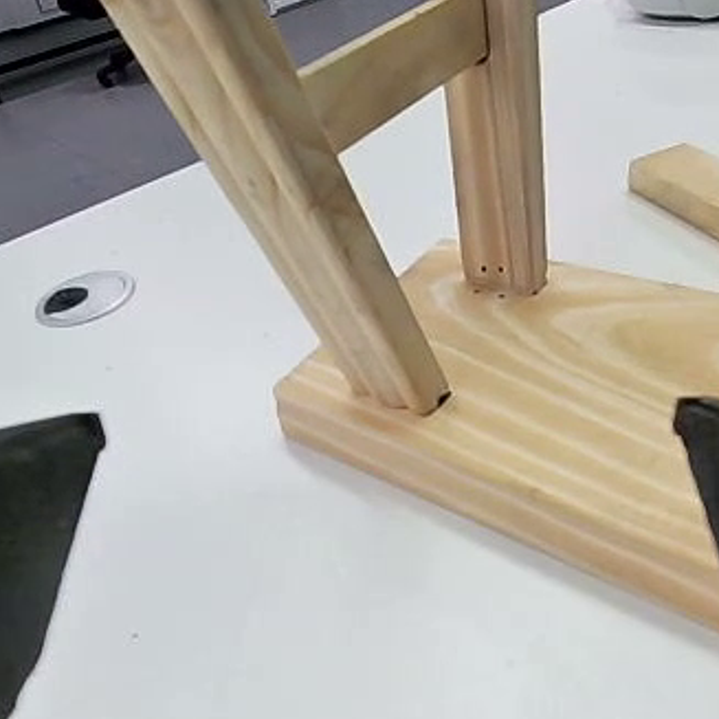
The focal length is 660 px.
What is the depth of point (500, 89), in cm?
24.2
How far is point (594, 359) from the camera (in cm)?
25.4
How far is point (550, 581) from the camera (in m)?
0.218
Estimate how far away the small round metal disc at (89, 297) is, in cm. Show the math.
Actual size ~ 5.7 cm
Edge pixels: (36, 315), (132, 283)
Size in pixels = sqrt((132 - 36)**2 + (315 - 283)**2) = 101 px
Depth = focal length * actual size / size in pixels = 660 * 5.7 / 101 = 37.2 cm
